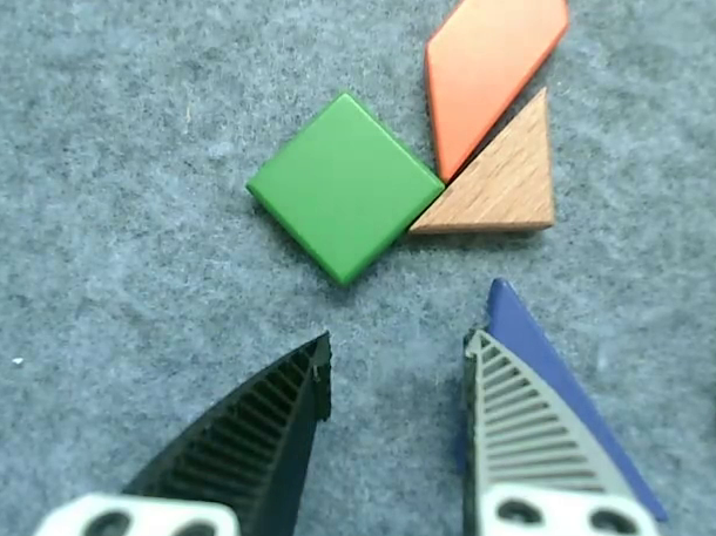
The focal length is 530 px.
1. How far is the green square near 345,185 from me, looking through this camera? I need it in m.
Depth: 0.128 metres.
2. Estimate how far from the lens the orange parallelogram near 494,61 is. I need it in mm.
Close to 130 millimetres.
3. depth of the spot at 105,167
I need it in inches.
It's 5.5 inches away.
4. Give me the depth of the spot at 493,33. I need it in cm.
It's about 13.0 centimetres away.
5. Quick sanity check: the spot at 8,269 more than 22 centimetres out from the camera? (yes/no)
No.
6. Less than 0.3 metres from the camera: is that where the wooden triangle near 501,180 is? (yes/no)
Yes.
